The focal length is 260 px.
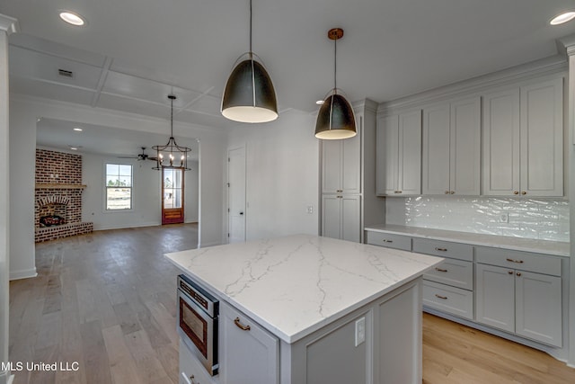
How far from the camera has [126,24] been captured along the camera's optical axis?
196cm

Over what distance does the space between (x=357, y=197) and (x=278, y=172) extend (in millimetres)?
1710

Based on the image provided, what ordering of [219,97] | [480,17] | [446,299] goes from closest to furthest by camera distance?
[480,17], [446,299], [219,97]

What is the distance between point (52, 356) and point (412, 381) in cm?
281

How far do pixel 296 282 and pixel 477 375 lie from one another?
181cm

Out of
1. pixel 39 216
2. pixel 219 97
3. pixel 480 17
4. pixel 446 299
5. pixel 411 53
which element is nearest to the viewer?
pixel 480 17

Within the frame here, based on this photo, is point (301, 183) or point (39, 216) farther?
point (39, 216)

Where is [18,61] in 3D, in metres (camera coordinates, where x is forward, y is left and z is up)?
(2.88, 2.95, 1.43)

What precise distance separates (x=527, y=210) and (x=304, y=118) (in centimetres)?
305

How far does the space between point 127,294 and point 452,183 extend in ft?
14.1

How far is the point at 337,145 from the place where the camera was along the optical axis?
12.4 ft

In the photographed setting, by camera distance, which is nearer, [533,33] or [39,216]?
[533,33]

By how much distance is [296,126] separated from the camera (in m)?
4.42

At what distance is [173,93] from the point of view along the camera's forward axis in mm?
3752

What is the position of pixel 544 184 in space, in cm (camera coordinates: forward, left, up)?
(241, -236, 7)

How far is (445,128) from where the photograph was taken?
10.1 ft

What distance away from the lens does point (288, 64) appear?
100 inches

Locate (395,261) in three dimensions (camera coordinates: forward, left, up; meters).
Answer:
(1.79, -0.74, -0.47)

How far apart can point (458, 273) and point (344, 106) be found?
212 cm

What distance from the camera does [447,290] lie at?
109 inches

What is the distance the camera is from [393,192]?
3.51m

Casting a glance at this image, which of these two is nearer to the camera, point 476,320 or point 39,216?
point 476,320

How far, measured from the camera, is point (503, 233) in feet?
9.39
